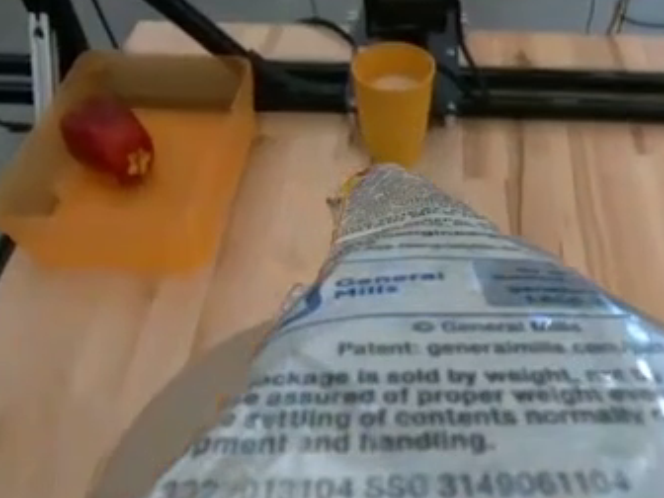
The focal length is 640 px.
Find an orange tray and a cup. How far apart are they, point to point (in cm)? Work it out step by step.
Orange tray: pixel (85, 222), depth ≈ 54.9 cm
Cup: pixel (394, 64), depth ≈ 64.7 cm
Gap across the image ≈ 31.9 cm
Depth gap = 64.7 - 54.9 = 9.8 cm
Straight-line distance = √(gap across the image² + depth gap²) = √(31.9² + 9.8²) = 33.4 cm
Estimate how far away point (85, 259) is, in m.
0.587
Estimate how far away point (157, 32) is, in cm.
77.0
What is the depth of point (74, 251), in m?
0.581
